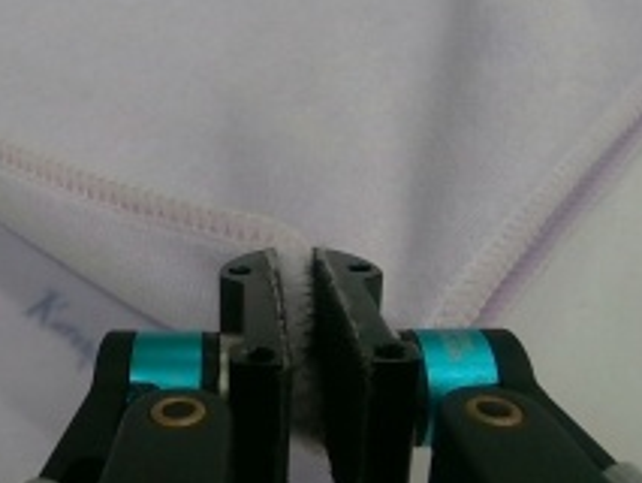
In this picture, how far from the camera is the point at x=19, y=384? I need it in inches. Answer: 5.1 in, roughly.
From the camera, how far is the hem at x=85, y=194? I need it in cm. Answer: It's 14.1 cm away.
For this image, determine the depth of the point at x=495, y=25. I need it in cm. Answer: Looks like 19.7 cm.
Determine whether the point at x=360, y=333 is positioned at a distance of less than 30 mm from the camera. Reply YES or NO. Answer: NO
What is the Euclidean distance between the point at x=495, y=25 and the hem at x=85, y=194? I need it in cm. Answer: It comes to 12.6 cm.
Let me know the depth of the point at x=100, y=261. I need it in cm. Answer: Maybe 13.8 cm.
